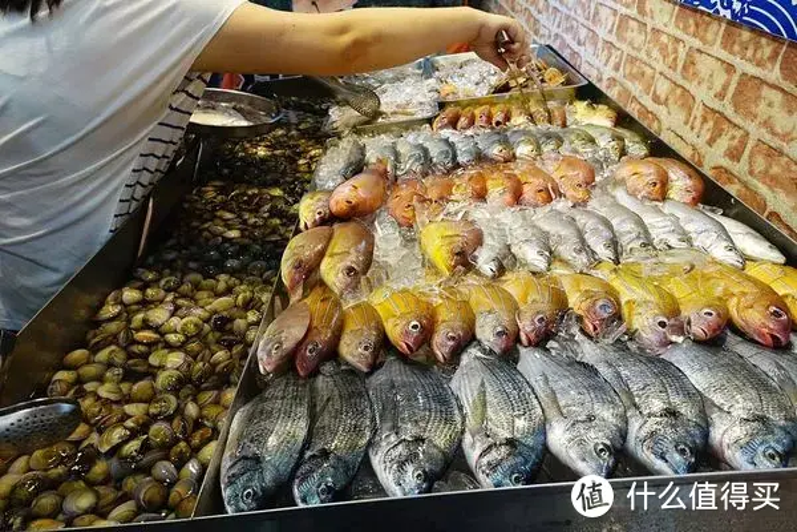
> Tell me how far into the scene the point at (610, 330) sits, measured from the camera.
966 mm
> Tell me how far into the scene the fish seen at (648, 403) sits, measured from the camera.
876 mm
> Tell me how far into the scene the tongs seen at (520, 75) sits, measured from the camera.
1706 mm
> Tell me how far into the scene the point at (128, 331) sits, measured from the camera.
1015 mm
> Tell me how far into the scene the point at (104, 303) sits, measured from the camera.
1059 mm
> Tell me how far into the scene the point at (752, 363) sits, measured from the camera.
919 mm
